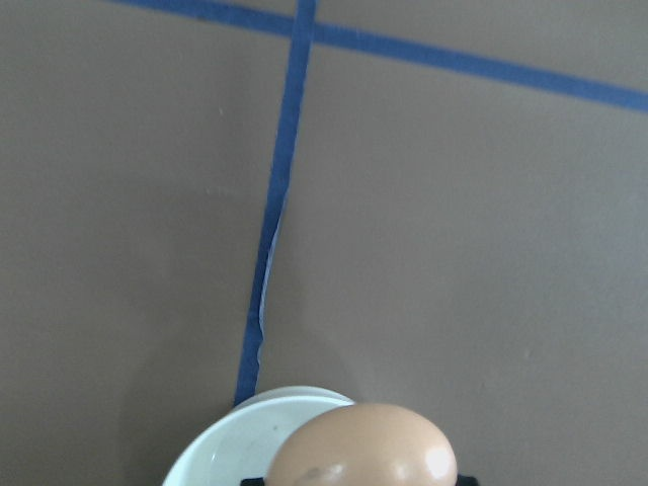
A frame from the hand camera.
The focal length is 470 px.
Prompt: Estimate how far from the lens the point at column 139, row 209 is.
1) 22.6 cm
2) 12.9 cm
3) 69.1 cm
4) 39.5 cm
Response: 1)

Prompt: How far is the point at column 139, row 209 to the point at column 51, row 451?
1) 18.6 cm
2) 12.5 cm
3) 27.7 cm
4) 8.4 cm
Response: 2)

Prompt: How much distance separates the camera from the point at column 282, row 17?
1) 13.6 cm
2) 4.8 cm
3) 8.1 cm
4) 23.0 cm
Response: 4)

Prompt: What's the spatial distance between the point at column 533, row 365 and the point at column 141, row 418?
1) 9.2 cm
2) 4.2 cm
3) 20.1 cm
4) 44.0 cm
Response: 3)

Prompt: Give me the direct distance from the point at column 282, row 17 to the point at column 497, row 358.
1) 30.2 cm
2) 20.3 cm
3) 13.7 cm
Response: 2)

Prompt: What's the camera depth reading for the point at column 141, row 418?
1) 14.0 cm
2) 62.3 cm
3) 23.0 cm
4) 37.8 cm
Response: 3)

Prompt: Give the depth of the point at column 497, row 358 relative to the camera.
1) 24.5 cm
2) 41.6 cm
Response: 1)

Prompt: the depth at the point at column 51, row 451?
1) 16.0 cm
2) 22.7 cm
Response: 2)

